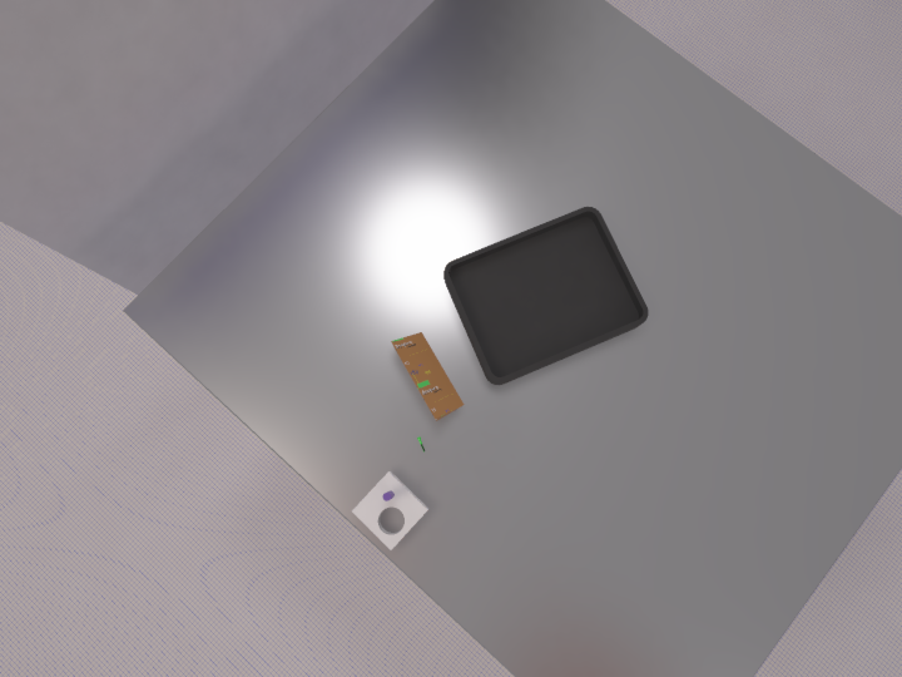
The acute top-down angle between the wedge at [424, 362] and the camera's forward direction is 30 degrees.
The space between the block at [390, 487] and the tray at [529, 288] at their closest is 16.3 cm.
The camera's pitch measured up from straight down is 11 degrees.
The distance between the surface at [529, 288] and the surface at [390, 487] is 30.0 cm.
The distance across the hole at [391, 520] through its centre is 3.1 cm.
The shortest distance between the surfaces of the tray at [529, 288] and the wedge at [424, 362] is 4.1 cm.
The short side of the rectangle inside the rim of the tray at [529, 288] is 15.4 cm.
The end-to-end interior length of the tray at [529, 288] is 20.4 cm.
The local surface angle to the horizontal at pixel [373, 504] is 1 degree.
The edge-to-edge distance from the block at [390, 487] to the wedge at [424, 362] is 8.2 cm.
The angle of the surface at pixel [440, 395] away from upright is 44 degrees.
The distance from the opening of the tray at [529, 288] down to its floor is 1.9 cm.
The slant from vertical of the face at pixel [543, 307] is 90 degrees.
